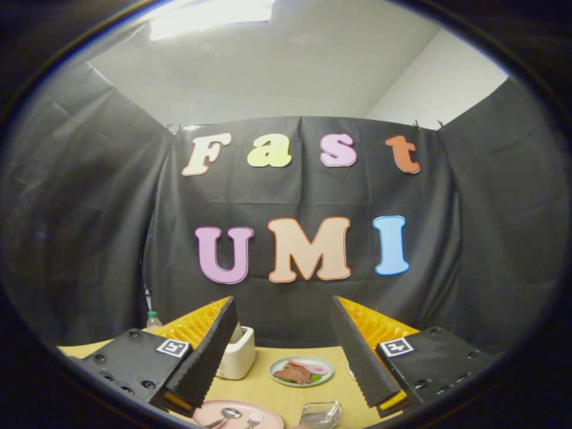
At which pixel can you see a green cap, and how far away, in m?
(152, 314), 0.421 m

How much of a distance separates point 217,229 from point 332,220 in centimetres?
53.5

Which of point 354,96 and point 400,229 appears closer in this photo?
point 400,229

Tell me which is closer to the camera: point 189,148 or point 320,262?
point 320,262

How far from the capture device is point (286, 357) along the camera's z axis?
0.539 meters

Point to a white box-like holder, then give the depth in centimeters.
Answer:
[238,358], 37.5 centimeters

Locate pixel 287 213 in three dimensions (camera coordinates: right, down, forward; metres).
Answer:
(0.007, -0.005, 0.885)

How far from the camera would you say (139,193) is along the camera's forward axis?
927 mm

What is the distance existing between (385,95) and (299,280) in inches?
86.66

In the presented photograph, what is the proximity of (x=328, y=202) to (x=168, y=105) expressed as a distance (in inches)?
98.12

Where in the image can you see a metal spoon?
(228,414)

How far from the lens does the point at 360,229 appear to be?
82.1 cm

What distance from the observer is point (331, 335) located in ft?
2.249

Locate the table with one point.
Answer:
(262, 386)

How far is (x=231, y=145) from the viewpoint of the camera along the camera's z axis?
42.06 inches

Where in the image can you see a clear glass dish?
[320, 413]

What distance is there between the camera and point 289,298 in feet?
2.502

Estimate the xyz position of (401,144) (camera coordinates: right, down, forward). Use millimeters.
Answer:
(666, -475, 920)

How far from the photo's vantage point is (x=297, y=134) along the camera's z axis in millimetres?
1049

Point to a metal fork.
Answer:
[254,418]

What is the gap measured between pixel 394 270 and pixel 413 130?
3.288 feet

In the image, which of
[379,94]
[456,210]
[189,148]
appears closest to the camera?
[456,210]

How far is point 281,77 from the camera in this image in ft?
5.126
